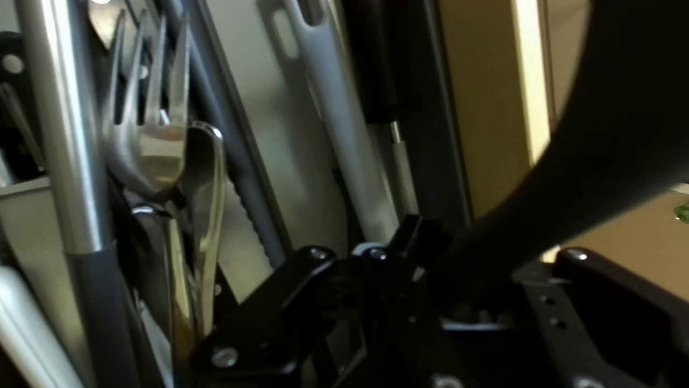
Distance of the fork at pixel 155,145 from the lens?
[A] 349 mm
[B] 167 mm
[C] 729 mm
[B]
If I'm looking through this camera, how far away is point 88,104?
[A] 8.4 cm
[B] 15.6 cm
[B]
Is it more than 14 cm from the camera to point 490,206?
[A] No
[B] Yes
[B]
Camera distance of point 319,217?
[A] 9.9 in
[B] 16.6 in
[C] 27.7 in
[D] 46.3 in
[A]
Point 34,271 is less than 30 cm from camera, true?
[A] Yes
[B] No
[A]
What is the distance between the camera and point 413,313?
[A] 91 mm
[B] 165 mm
[A]
